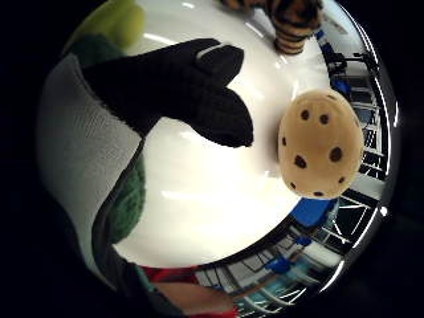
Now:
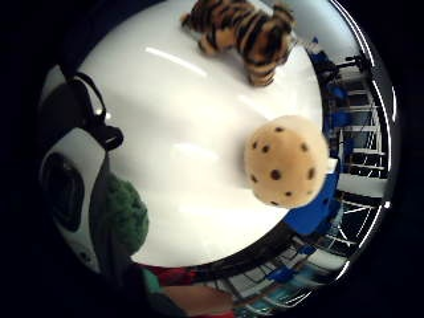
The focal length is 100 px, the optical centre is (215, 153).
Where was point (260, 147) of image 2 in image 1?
[316, 116]
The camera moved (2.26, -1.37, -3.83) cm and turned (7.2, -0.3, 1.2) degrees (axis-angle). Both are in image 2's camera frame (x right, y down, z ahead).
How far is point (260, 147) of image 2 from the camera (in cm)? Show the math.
Match in image 1: (316, 116)
Lens distortion: too large to triangulate
Estimated depth ~ 8.5 cm
